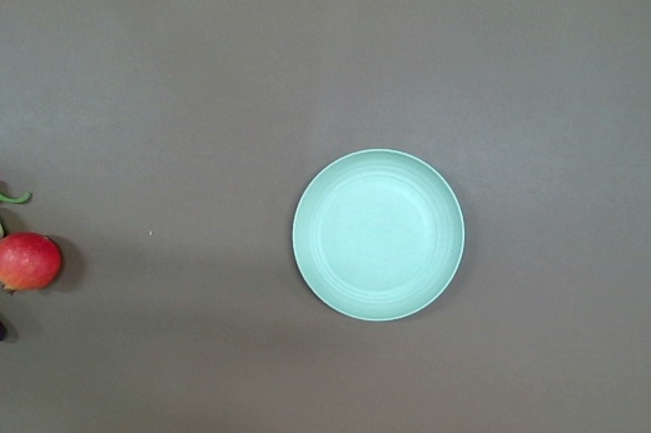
The span of the green plate at pixel (377, 227) from edge to edge is 0.222 m.
Going straight from the green plate at pixel (377, 227) to the fruit at pixel (26, 259) covers 0.454 m.
The distance between the camera and the green plate at pixel (377, 227) comes out to 0.645 m.
